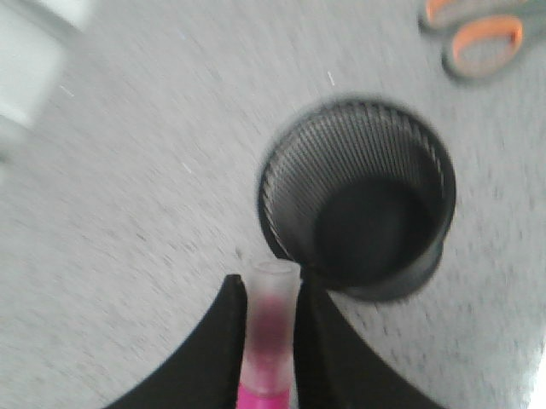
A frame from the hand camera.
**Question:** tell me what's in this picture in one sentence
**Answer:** a gripper holds a pink and white pen-like object next to an empty black mesh cup on a speckled grey surface, with part of some orange-handled scissors in the top corner.

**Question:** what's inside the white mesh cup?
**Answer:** the cup is black, and it looks empty

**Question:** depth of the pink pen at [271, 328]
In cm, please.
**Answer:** 11.4 cm

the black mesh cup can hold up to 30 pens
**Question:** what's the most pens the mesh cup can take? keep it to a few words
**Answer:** 30 pens

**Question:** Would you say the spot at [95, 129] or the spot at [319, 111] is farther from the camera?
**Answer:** The spot at [95, 129]

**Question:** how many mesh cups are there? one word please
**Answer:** one

